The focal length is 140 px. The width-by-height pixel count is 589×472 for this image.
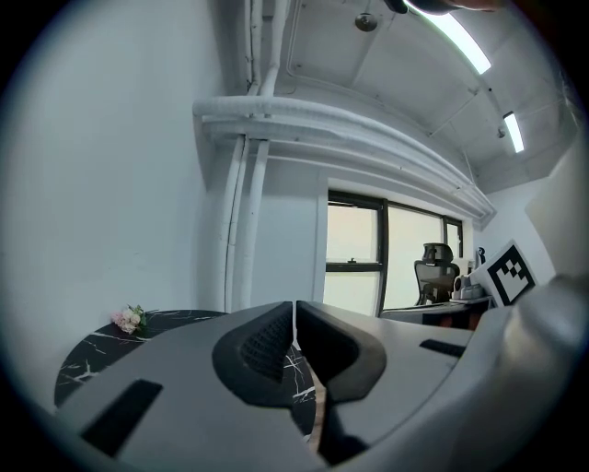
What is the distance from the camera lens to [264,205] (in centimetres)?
126.1

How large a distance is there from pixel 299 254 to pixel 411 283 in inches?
79.09

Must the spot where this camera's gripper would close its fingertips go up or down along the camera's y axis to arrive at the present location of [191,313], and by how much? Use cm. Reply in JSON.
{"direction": "down", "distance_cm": 37.3}

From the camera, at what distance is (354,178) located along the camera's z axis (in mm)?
1414

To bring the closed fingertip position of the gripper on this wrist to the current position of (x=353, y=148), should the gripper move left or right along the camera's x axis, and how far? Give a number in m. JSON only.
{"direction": "right", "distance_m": 0.554}

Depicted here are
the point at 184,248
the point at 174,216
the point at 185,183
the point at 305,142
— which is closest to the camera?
the point at 174,216

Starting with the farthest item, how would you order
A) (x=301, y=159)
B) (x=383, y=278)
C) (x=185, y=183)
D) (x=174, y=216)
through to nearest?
(x=383, y=278)
(x=301, y=159)
(x=185, y=183)
(x=174, y=216)

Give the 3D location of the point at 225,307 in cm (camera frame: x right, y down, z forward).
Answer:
(-51.2, 55.2, 93.4)

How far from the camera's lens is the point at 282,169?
4.313ft

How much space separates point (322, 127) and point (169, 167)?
3.846 feet

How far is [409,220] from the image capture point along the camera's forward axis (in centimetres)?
187.0

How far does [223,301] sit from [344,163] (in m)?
1.776

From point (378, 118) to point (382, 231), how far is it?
5.144ft

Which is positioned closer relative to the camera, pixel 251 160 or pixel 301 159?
pixel 251 160

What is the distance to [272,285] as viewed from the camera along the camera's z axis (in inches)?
47.85

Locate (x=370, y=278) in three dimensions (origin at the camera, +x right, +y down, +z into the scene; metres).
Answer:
(1.051, 0.598, 1.714)

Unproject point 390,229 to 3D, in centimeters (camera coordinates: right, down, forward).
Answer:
(141.1, -8.6, 178.3)

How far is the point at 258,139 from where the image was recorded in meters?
1.070

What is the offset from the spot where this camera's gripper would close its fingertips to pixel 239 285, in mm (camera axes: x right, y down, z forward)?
(-399, 315, 842)

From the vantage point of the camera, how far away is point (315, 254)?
128.9cm

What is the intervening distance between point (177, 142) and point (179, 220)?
1.772 ft

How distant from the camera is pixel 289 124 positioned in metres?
0.960

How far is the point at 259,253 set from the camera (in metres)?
1.221

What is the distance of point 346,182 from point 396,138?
0.649 meters

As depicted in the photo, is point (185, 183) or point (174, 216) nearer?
point (174, 216)

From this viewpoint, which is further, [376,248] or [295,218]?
[376,248]

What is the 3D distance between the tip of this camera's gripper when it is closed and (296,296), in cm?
124.2
